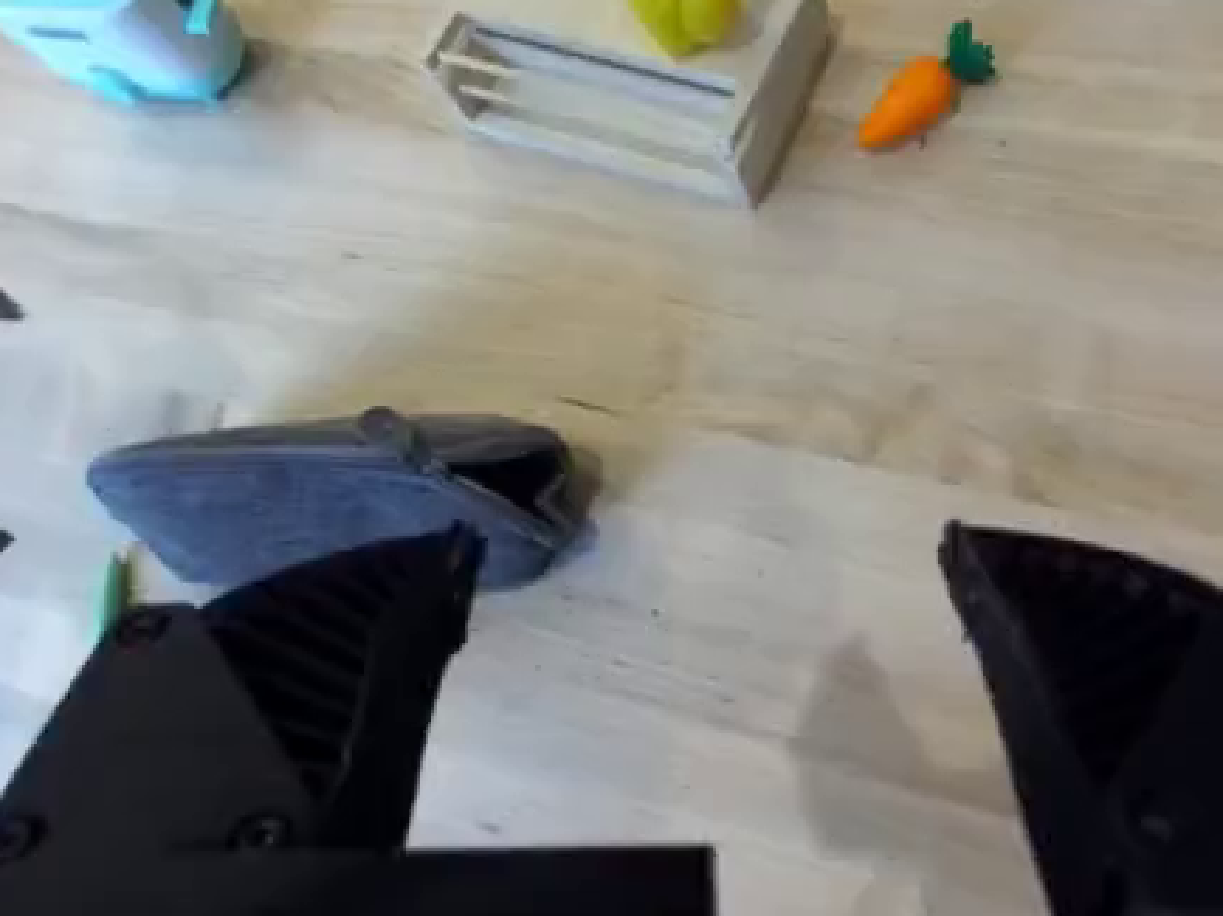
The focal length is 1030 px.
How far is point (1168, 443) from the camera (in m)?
0.463
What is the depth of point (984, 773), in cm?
44.6
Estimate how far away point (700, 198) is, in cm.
54.9
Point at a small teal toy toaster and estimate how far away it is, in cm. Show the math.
Pixel: (136, 35)
Endpoints: (15, 40), (243, 40)
Apparent size = 243 - 15 = 228 px
Physical size ≈ 13.1 cm
Distance = focal length * physical size / apparent size = 1030 * 13.1 / 228 = 59.2 cm
